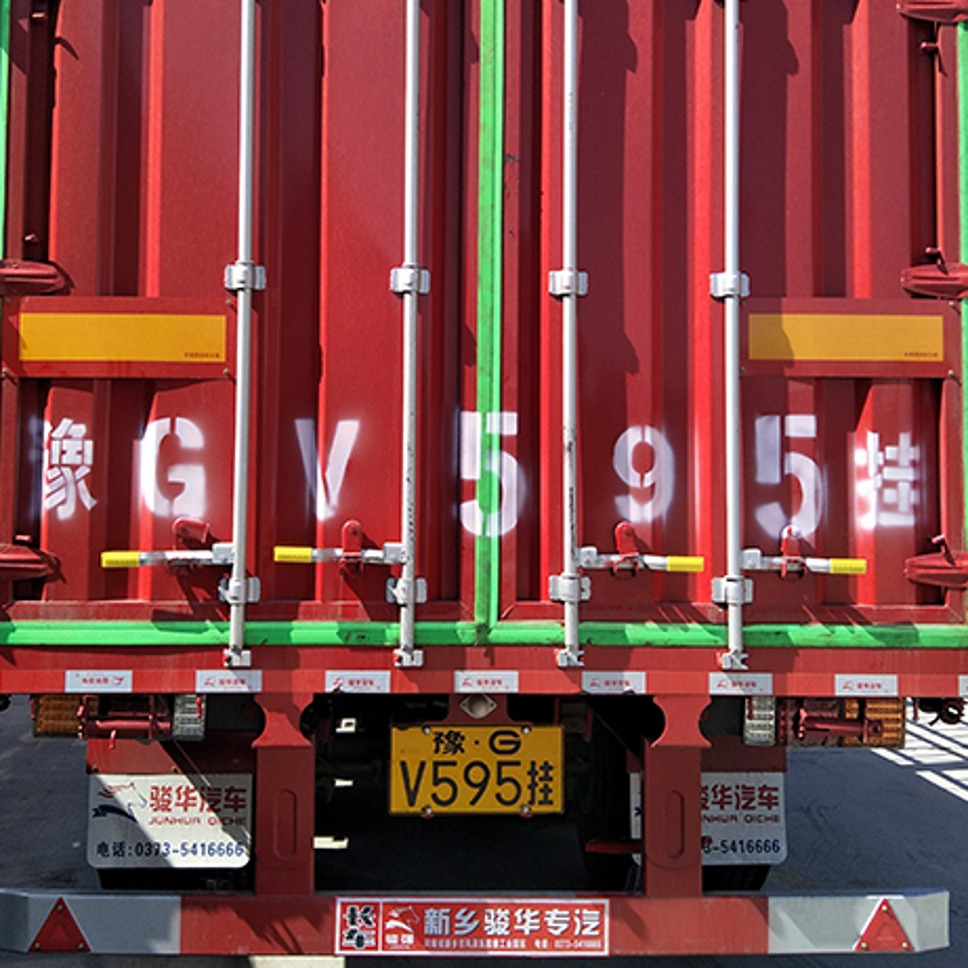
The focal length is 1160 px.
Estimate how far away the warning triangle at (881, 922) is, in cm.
289.0
